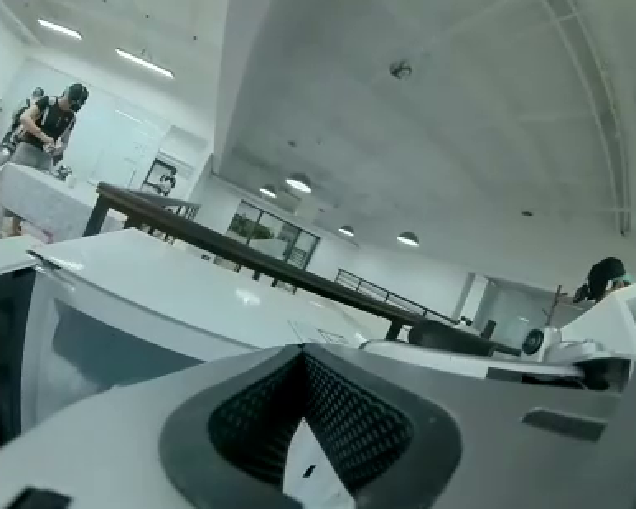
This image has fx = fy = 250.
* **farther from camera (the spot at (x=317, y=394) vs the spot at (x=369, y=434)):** the spot at (x=317, y=394)
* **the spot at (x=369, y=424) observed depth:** 3.0 inches
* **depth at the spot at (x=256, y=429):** 3.2 inches
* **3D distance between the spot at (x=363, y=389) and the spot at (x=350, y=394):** 0.3 inches
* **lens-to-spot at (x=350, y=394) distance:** 3.4 inches
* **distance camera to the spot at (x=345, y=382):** 3.5 inches
